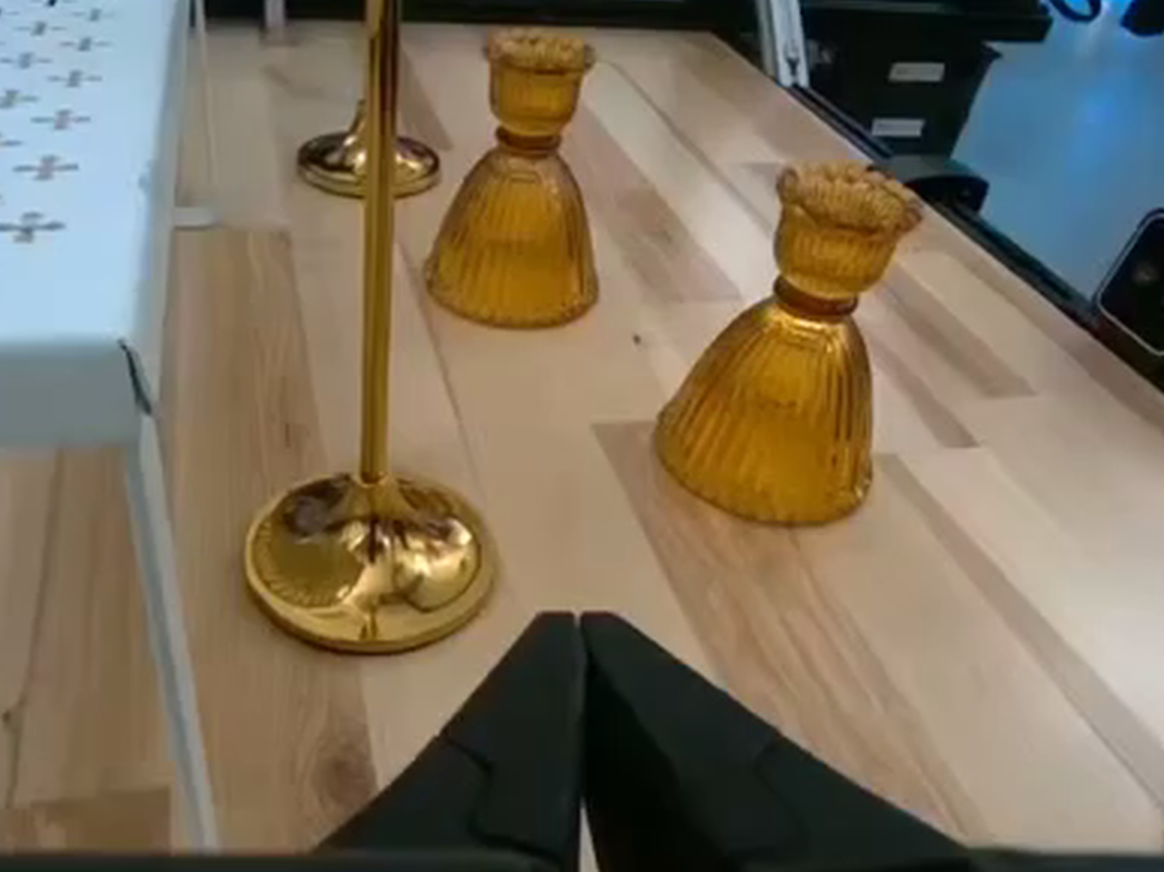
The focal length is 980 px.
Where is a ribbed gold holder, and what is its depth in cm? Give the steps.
Location: (509, 263)
Endpoints: (511, 31), (511, 326)
Span in pixels = 326 - 31 = 295 px
True span ≈ 10.7 cm
Depth = focal length * true span / span in pixels = 980 * 10.7 / 295 = 35.5 cm
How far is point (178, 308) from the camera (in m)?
0.380
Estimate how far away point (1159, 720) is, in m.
0.260
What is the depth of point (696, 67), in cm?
67.5
